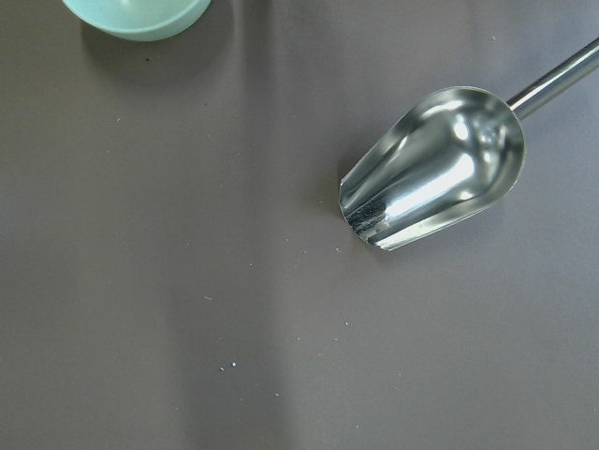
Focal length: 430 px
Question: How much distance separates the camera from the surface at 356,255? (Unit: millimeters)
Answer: It's 367 millimeters away.

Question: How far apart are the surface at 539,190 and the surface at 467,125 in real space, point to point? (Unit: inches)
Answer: About 3.5 inches.

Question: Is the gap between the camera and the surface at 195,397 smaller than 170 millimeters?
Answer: No

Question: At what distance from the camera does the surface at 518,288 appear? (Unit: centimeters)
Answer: It's about 36.1 centimeters away.

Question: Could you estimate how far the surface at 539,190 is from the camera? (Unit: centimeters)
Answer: It's 36.3 centimeters away.

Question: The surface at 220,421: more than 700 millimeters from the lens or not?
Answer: No

